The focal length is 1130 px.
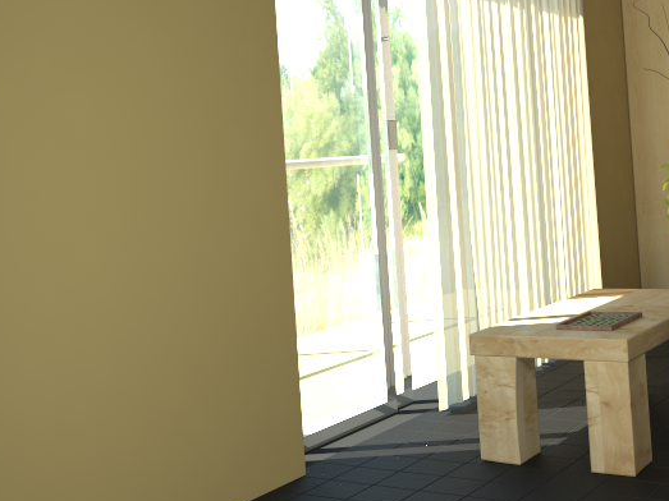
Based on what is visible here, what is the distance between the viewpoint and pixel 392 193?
4.48 meters

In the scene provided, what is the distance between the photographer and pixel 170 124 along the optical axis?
311 cm

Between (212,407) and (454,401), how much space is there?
1419mm

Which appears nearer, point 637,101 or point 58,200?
point 58,200

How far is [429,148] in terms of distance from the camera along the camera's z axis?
4261 mm

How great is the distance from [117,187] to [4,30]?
52cm

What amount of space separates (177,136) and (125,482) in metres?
0.93

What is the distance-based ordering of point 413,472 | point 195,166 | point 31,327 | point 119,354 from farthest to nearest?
point 413,472 → point 195,166 → point 119,354 → point 31,327

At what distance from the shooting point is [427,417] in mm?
4301

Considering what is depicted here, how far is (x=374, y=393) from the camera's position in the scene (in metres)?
4.31

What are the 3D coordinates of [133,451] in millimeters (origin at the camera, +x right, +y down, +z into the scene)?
(-519, 517, 2994)

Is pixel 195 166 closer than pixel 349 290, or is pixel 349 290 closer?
pixel 195 166

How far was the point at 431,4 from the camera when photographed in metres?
4.31

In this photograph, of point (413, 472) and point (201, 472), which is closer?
point (201, 472)

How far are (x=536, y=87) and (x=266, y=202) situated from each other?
81.0 inches

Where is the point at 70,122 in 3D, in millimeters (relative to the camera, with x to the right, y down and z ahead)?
(-656, -320, 2803)

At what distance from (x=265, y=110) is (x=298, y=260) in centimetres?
64

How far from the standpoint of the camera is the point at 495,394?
361 cm

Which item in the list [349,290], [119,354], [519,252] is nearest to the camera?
[119,354]

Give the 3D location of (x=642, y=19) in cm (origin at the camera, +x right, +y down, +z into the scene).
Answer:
(170, -127, 617)

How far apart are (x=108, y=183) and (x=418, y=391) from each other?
7.26ft

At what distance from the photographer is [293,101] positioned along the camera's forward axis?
3894 mm

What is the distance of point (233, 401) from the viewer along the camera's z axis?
11.0ft
